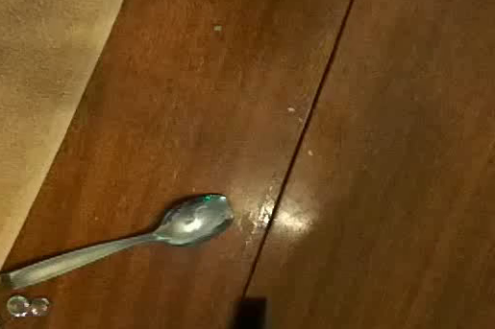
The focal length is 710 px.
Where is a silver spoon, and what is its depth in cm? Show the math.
Pixel: (196, 220)
Edges: (0, 284), (231, 208)
Apparent size = √((231 − 0)² + (284 − 208)²) = 243 px
Real size ≈ 20.7 cm
Distance from the camera = focal length × real size ÷ apparent size = 710 × 20.7 ÷ 243 = 60.5 cm
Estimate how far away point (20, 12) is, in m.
0.532
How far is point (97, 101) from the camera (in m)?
0.563
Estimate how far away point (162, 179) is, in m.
0.591
